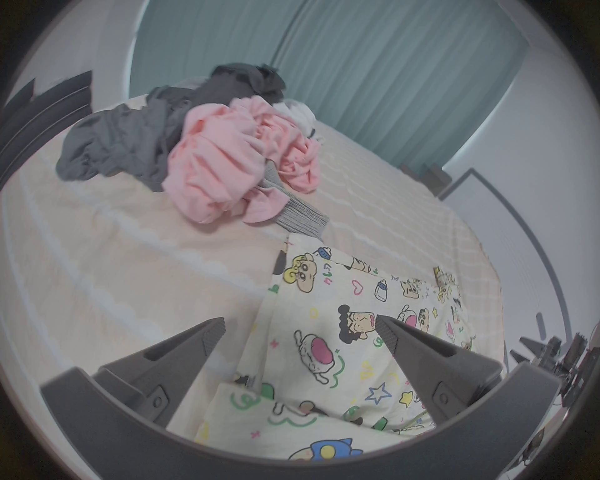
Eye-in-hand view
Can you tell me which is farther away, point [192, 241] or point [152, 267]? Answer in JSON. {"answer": "point [192, 241]"}
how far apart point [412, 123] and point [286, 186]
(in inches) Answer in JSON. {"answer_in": 57.9}
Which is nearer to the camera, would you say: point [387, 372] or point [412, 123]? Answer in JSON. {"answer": "point [387, 372]"}
